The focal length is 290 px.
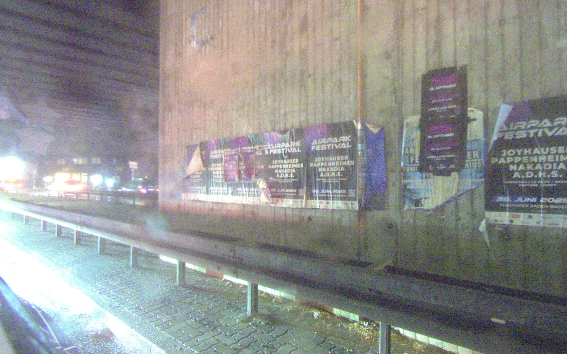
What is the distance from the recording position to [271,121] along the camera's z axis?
3.43 metres

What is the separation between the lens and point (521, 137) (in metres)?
2.02

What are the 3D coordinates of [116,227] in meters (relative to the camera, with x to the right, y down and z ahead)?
(-4.87, 1.48, 8.81)

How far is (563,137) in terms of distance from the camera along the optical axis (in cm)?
188

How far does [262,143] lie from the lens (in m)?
3.50

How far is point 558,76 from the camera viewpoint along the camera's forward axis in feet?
6.25

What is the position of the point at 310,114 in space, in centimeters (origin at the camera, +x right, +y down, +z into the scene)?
(33, -63, 309)

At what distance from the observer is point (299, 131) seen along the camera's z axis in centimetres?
316

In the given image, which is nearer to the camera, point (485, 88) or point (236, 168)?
point (485, 88)

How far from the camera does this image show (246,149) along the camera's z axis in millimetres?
3708

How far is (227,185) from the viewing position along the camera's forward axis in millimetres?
3850

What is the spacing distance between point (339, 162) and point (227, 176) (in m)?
1.63

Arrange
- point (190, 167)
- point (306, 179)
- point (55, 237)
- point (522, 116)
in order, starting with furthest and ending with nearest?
point (55, 237)
point (190, 167)
point (306, 179)
point (522, 116)

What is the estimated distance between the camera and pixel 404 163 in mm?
2498

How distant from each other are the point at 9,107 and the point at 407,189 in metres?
18.9

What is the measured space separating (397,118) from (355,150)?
0.44 m

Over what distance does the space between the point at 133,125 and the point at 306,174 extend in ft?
60.4

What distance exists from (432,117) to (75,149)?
69443 mm

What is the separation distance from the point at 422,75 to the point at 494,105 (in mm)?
563

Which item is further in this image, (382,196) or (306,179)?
(306,179)

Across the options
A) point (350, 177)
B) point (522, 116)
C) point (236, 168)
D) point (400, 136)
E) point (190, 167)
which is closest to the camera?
point (522, 116)

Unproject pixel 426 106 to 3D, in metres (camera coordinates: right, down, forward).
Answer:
(1.19, -0.55, 2.39)

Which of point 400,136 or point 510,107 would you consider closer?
point 510,107
